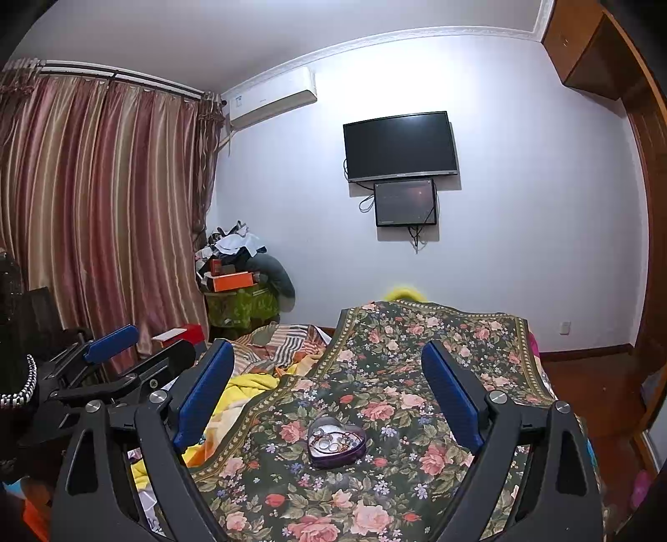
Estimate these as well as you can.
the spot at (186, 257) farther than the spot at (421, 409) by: 5 feet
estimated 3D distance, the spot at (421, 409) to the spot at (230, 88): 9 feet
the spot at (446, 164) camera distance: 4 feet
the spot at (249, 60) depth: 5 feet
